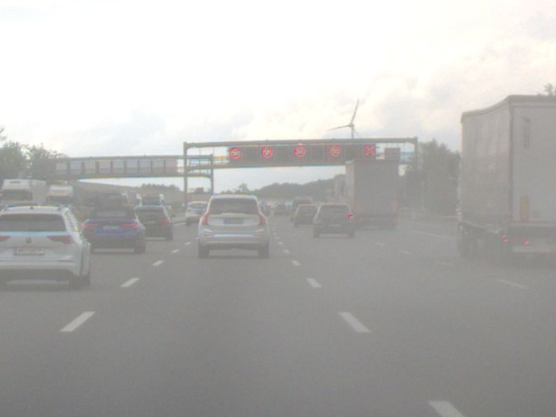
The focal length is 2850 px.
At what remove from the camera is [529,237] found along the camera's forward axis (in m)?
64.9

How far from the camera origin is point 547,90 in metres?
65.1

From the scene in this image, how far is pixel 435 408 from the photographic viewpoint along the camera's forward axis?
21.0 m

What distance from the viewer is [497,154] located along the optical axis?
6524 centimetres
